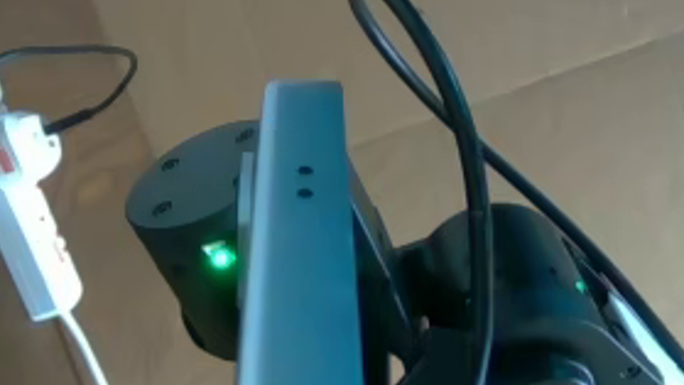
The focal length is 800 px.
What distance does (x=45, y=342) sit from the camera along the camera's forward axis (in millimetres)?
589

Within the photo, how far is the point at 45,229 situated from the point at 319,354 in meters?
0.56

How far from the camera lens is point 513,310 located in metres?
0.26

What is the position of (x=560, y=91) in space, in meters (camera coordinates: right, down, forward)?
(0.243, -0.111, 0.933)

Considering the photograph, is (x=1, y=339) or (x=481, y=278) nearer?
(x=481, y=278)

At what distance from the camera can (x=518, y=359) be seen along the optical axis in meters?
0.26

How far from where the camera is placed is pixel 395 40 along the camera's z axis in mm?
939

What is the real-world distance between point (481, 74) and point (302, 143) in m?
0.85

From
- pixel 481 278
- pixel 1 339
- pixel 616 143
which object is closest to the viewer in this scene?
pixel 481 278

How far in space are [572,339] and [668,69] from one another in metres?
0.74

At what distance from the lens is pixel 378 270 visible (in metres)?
0.26

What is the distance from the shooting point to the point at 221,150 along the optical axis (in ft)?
0.88

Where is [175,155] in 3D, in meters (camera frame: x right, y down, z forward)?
(-0.059, -0.013, 0.278)

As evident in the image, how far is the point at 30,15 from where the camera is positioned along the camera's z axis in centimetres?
77.4

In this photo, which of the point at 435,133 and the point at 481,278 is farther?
the point at 435,133

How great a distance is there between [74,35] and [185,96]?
0.511 feet

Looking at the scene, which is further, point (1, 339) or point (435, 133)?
point (435, 133)

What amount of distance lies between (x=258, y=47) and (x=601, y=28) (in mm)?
385

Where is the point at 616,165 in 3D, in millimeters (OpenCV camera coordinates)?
(311, -29, 942)

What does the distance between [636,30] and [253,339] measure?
911mm

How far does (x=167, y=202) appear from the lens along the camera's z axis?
0.25m

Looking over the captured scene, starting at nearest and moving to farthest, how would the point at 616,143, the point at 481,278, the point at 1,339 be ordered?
the point at 481,278 < the point at 1,339 < the point at 616,143

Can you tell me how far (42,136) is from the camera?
574 millimetres
